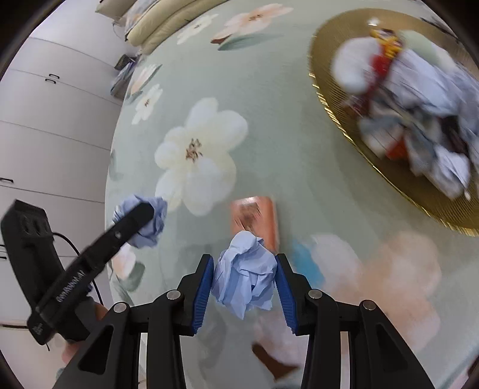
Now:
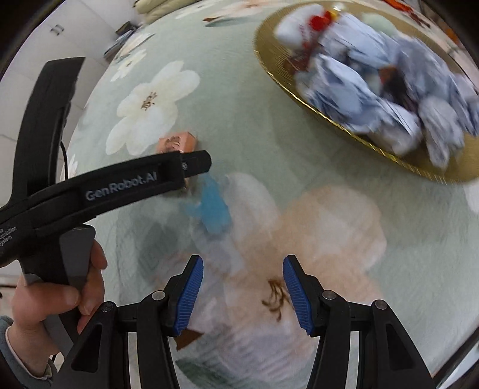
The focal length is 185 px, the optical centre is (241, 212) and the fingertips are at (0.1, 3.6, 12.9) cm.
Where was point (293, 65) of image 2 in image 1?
[356, 111]
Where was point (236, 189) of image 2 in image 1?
[322, 248]
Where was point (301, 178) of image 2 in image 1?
[377, 231]
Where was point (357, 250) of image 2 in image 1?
[421, 283]
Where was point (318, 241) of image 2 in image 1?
[391, 282]
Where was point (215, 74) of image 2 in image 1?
[263, 115]
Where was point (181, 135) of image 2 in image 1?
[259, 202]
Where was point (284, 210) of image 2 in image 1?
[366, 261]
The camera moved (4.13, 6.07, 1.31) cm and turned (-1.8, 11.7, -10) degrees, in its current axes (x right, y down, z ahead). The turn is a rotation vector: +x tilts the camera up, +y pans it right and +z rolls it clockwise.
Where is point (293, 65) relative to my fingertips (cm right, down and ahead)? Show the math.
Match in image 1: (356, 111)
Lens distortion: too large to triangulate
Depth by eye ≈ 12.7 cm
Right of the camera ≈ 4.9 cm
Down from the camera ≈ -13.7 cm
From the fingertips = (right, down, depth) - fingertips = (4.9, -13.7, 12.7) - (0.1, 3.6, 12.9) = (4.8, -17.3, -0.2) cm
If I closed now, would that point be between the fingertips? no
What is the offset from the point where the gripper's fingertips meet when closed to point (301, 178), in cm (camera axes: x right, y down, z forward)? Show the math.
Match in image 1: (377, 231)
Lens distortion: too large to triangulate
Depth by eye ≈ 14.8 cm
Right of the camera ≈ 5.0 cm
Down from the camera ≈ -2.8 cm
From the fingertips = (right, down, depth) - fingertips = (5.0, -2.8, 14.8) - (0.1, 3.6, 12.9) = (4.9, -6.4, 1.9) cm
If I closed now, would that point be between the fingertips? no
